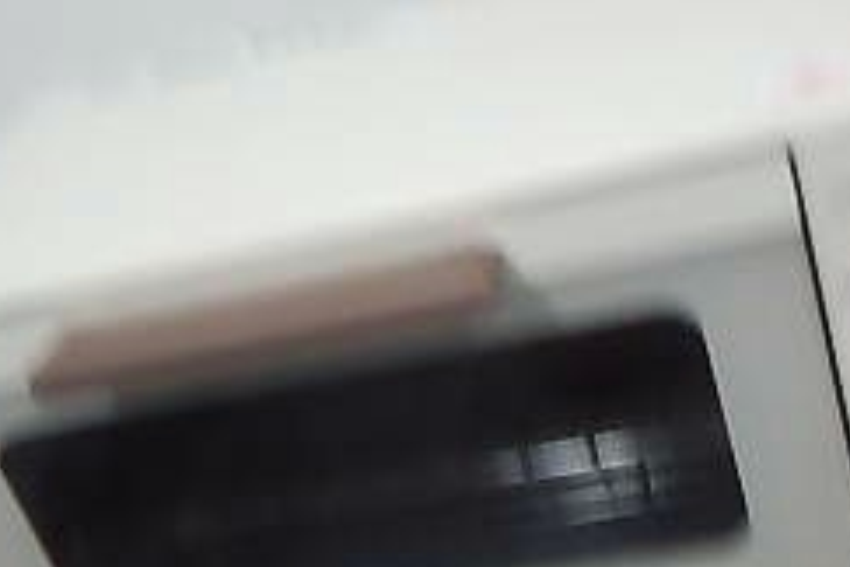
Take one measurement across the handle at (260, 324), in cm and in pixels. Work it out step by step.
Physical span ≈ 13.5 cm
Edge pixels: (36, 369), (503, 276)
Span in the image = √((503 − 36)² + (369 − 276)²) = 476 px
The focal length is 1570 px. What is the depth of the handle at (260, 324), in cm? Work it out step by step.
Depth = focal length × physical span / span in the image = 1570 × 13.5 / 476 = 44.5 cm
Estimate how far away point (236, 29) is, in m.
0.835
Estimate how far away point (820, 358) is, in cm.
44.0
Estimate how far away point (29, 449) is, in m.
0.487
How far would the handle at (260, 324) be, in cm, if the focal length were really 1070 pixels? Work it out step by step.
Depth = focal length × physical span / span in the image = 1070 × 13.5 / 476 = 30.3 cm
